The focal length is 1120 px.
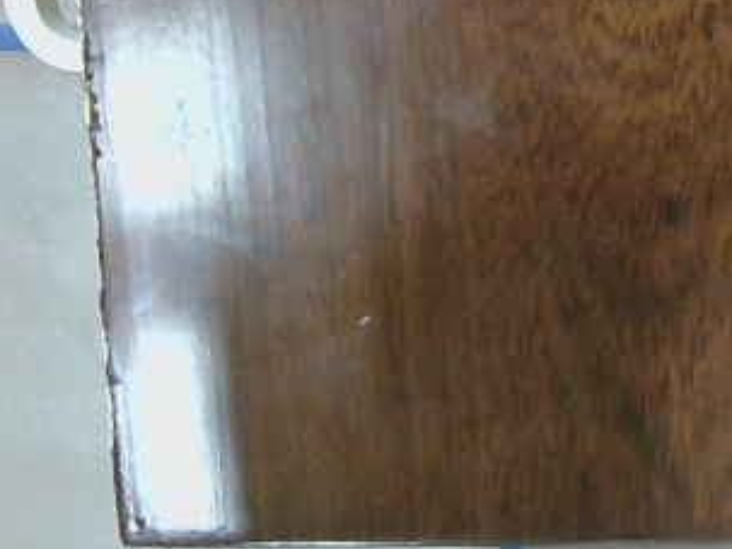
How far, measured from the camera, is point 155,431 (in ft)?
0.777

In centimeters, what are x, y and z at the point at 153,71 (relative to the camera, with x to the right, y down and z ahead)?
(-3.9, -3.8, 21.4)

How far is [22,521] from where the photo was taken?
487 mm

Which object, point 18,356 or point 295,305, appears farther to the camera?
point 18,356

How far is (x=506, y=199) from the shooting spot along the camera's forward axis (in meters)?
0.218

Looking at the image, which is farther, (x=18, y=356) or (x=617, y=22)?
(x=18, y=356)

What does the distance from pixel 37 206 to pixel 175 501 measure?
0.236 m

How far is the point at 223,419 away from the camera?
235 mm

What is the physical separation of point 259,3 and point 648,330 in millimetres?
100

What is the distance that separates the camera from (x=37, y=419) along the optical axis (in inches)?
18.63

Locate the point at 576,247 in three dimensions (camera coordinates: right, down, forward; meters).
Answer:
(0.042, -0.005, 0.220)

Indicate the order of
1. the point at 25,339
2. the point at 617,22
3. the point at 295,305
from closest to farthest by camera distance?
the point at 617,22 → the point at 295,305 → the point at 25,339

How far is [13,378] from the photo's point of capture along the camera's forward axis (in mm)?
469

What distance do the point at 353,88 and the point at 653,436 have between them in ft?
0.313

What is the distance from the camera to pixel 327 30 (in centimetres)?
21.0

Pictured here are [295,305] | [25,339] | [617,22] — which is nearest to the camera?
[617,22]

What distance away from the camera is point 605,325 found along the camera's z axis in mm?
225

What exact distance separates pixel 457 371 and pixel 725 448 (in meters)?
0.060

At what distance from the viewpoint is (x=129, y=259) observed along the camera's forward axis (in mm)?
226

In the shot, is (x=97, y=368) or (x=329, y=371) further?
(x=97, y=368)

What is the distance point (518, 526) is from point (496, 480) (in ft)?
0.039

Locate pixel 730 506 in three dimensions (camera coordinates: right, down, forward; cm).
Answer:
(7.8, 5.0, 23.7)
